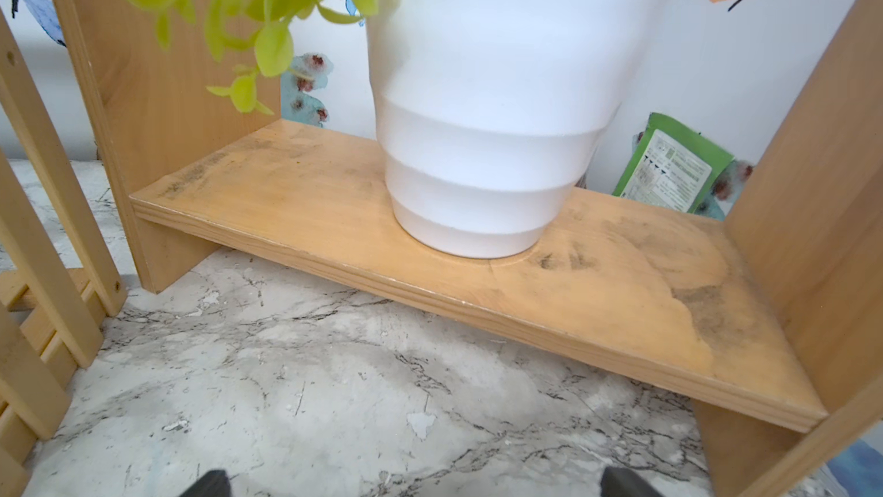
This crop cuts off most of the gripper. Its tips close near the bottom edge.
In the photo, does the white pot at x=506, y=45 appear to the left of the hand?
no

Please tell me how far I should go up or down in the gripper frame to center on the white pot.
up 9.4cm

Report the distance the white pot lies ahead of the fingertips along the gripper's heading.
8.5cm

